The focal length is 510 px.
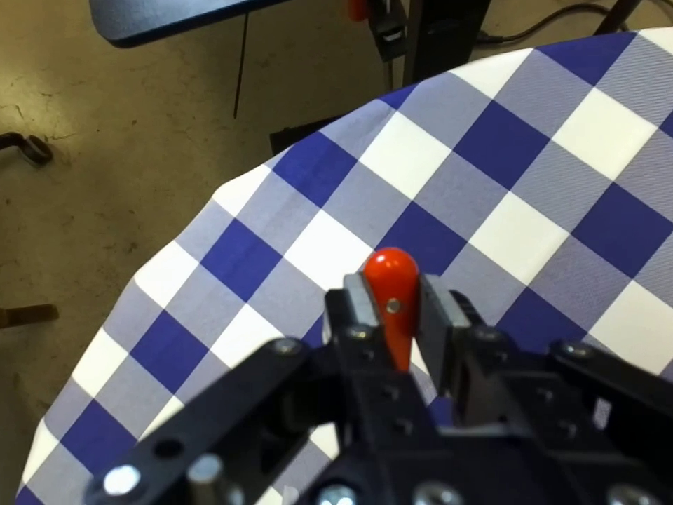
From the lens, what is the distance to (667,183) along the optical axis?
0.326m

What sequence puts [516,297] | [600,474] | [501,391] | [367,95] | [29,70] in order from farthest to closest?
[29,70] > [367,95] > [516,297] > [501,391] > [600,474]

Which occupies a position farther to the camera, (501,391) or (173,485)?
(501,391)

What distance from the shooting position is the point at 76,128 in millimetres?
1180

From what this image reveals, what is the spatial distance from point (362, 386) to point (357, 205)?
249mm

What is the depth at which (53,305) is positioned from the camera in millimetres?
1160

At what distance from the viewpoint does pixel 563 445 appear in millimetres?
88

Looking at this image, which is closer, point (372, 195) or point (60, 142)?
point (372, 195)

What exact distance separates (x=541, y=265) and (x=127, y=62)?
114.3 centimetres

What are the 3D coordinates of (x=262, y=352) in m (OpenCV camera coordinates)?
(-0.017, 0.023, 0.119)

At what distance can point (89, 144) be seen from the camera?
3.852 feet

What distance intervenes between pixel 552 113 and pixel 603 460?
294 mm

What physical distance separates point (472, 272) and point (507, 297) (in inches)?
1.01

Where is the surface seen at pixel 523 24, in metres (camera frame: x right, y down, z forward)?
(0.386, -0.473, 1.104)

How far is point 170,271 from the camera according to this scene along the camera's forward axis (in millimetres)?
355

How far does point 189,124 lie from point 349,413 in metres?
1.143

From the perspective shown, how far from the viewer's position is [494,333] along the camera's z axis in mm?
133

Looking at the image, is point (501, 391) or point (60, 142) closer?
point (501, 391)

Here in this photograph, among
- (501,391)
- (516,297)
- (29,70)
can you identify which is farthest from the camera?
(29,70)

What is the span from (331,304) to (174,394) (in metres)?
0.238

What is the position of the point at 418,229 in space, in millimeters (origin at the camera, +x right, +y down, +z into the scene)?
(52, -15, 339)

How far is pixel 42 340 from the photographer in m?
1.163

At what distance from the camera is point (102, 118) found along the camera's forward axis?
1.174 m
